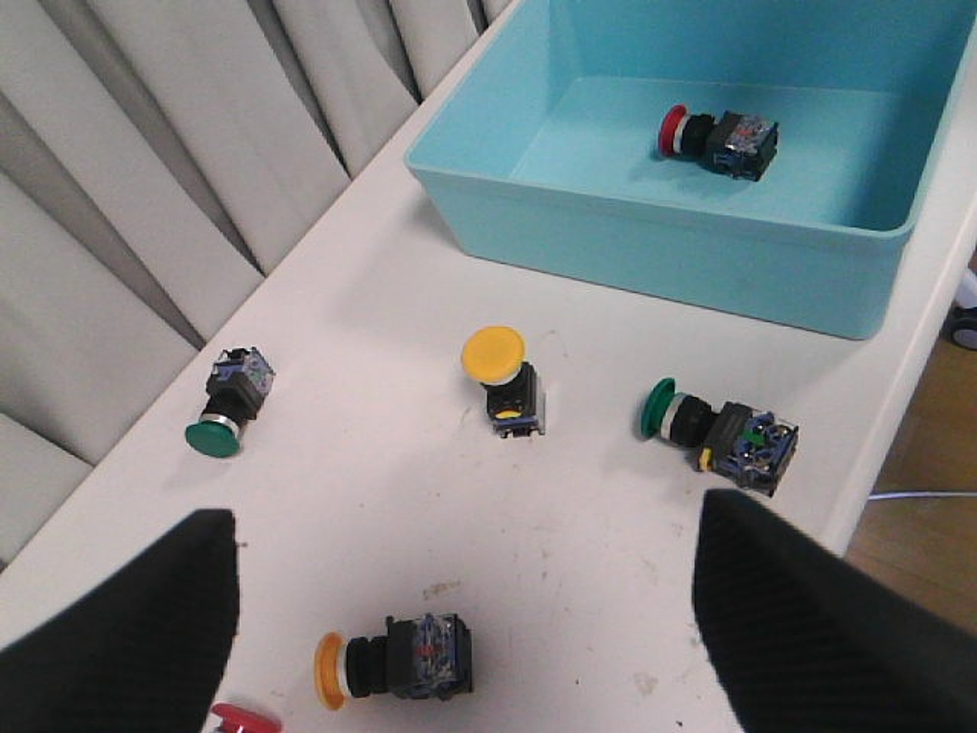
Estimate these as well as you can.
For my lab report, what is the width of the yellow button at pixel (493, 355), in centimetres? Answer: 3.6 centimetres
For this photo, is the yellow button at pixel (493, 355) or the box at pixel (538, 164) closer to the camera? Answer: the yellow button
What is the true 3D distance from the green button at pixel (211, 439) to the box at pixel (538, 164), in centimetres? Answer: 32.6 centimetres
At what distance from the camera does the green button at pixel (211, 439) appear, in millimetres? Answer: 506 millimetres
